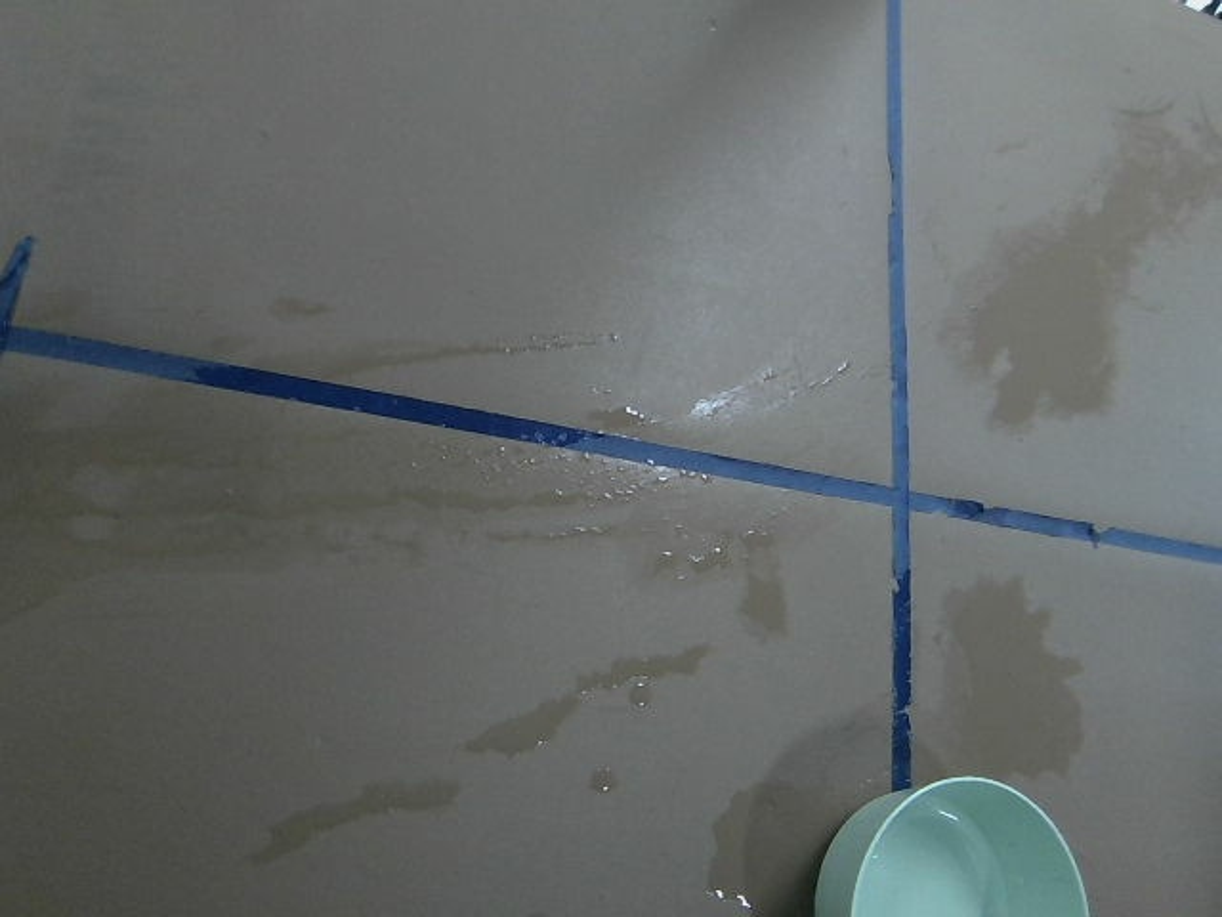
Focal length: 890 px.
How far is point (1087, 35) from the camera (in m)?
0.57
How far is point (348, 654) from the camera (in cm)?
34.1
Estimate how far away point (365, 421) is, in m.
0.36
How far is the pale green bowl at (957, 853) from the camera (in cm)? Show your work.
Physical span ≈ 10.2 cm
Edges: (829, 846), (1068, 846)
Span in the image = 1068 - 829 = 239 px
Depth = focal length × physical span / span in the image = 890 × 10.2 / 239 = 38.0 cm
